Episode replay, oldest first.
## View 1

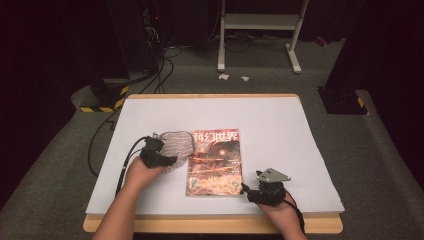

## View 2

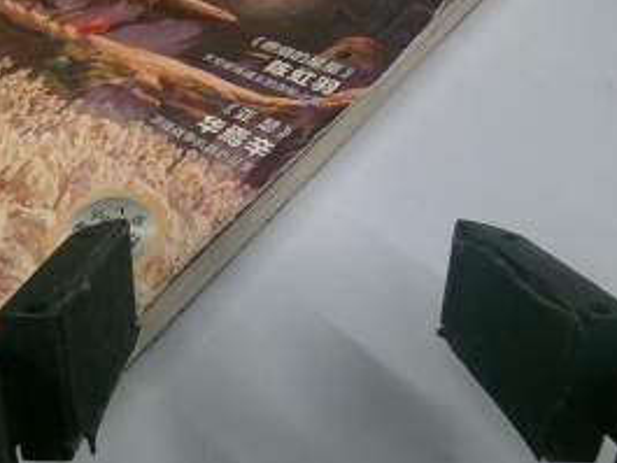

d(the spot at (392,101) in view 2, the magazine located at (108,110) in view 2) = 9.2 centimetres.
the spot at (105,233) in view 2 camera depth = 8.5 centimetres.
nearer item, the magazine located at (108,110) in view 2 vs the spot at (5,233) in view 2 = The spot at (5,233) in view 2.
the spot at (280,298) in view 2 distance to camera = 12.5 centimetres.
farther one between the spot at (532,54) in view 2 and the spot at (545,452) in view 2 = The spot at (532,54) in view 2.
